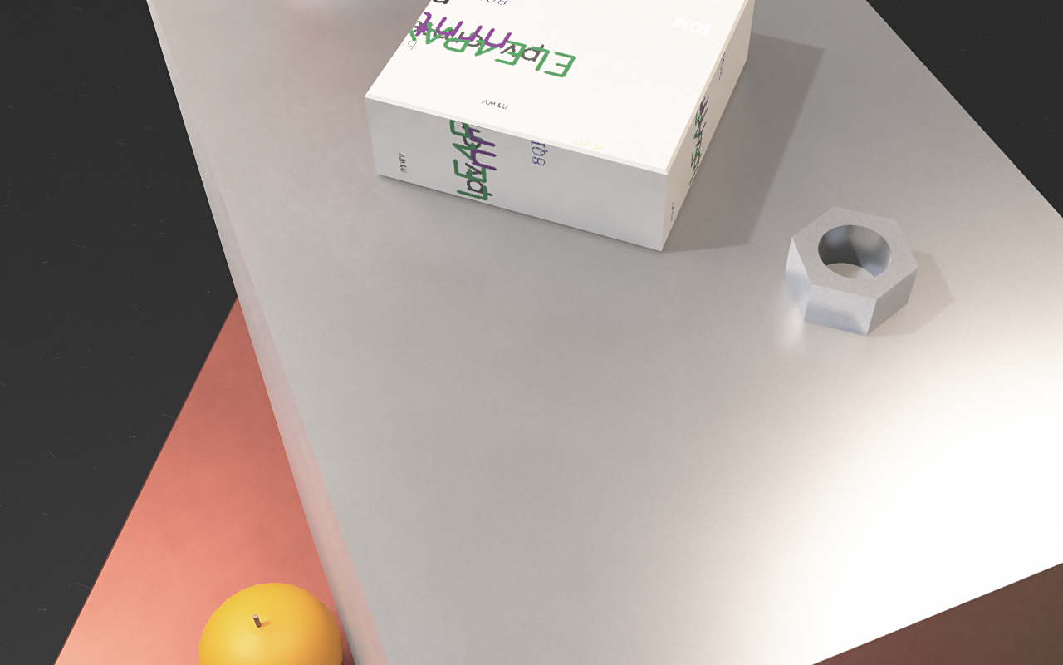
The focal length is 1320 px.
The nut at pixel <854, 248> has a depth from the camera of 31.7 cm.
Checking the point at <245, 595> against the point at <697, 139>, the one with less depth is the point at <697, 139>.
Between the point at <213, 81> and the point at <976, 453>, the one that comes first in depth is the point at <976, 453>.
